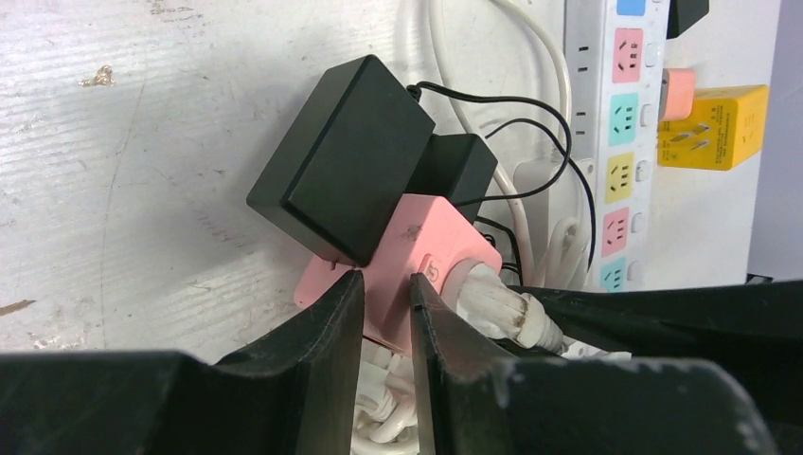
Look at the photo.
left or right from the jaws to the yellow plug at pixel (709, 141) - Right.
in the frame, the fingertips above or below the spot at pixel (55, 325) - Above.
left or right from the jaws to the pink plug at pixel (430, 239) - Right.
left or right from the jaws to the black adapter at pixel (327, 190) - Left.
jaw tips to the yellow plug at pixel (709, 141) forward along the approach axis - 20.3 centimeters.
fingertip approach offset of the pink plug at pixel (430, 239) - 1.6 centimeters.
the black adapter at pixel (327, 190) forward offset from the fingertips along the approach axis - 2.0 centimeters.
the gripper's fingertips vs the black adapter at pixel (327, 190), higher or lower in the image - Lower.
